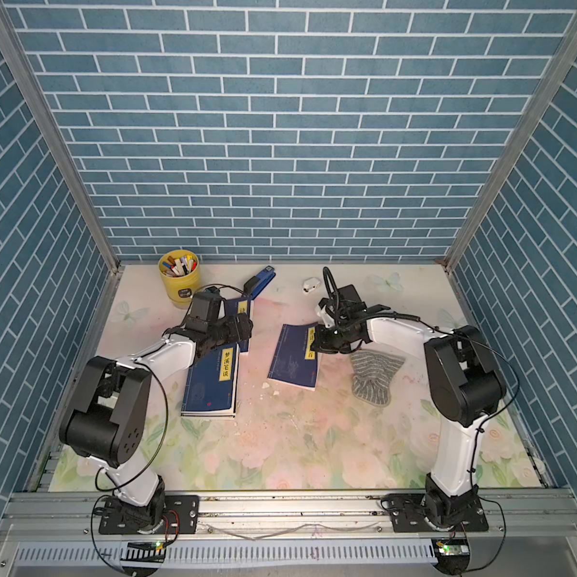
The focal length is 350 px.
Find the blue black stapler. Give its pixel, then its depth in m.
(255, 285), 1.122 m
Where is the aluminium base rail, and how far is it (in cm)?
(309, 517), 76.8 cm
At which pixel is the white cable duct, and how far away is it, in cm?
(370, 551), 71.6 cm
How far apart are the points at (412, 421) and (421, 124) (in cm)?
75.3
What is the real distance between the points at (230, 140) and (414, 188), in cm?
55.4
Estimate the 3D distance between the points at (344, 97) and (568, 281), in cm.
65.8
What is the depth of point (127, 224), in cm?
114.5
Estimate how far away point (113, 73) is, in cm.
81.1
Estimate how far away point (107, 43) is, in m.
0.765
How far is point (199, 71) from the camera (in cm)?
80.8
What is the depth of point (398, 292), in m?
1.161
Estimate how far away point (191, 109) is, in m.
0.875
